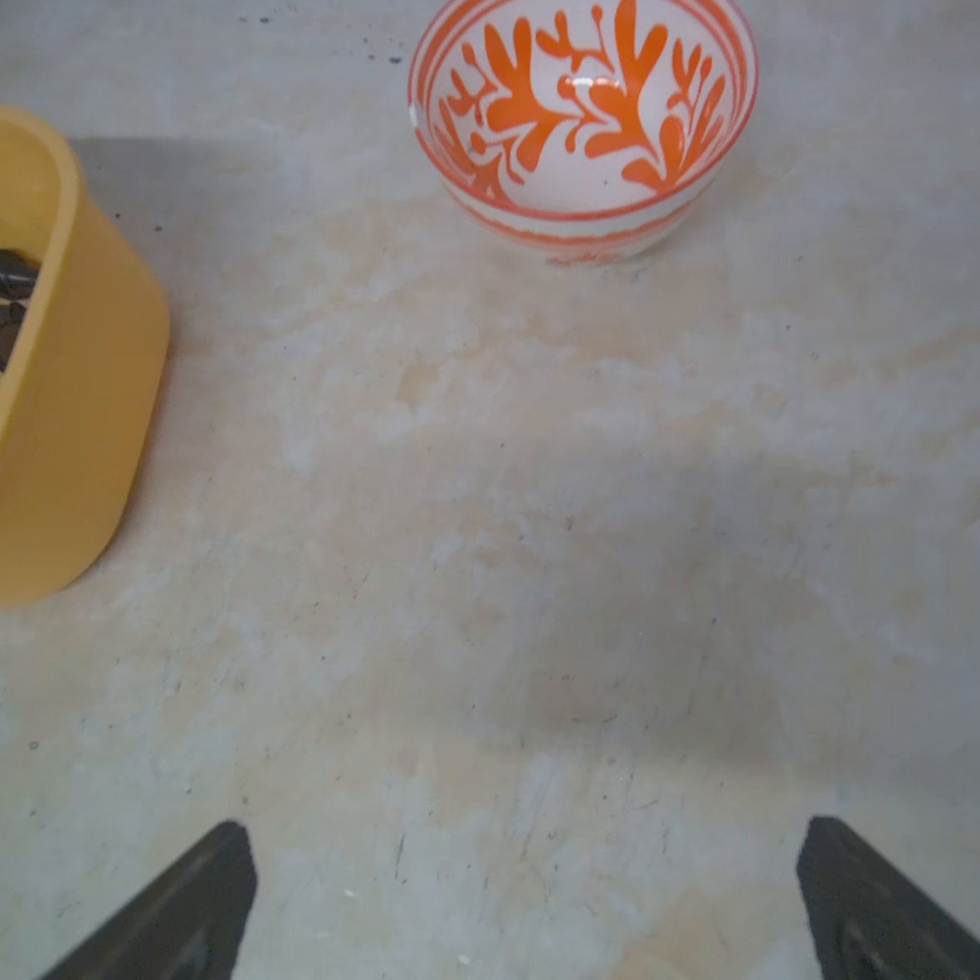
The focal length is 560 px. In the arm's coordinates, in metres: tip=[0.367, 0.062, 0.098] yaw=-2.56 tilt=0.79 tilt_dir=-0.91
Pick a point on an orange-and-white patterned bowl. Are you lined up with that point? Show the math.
Orange-and-white patterned bowl: pixel (581, 112)
Going straight down, the gripper lands at: (552, 769)
Error right in the image ≈ 0.014 m
Error up in the image ≈ 0.234 m
Image right, in the arm's axes = (cos(yaw), sin(yaw)) = (cos(-2.56), sin(-2.56)) = (-0.836, -0.549)
Image up, in the arm's axes = (-sin(yaw), cos(yaw)) = (0.549, -0.836)
Move = error right × image right + error up × image up = 0.014 × (-0.836, -0.549) + 0.234 × (0.549, -0.836) = (0.117, -0.203) m
Goal = tip + move = (0.367, 0.062) + (0.117, -0.203) = (0.484, -0.141) m
Length of the move = √(0.117² + (-0.203)²) = 0.234 m
Lined up (within 0.02 m)? 0.234 ≥ 0.02, so no
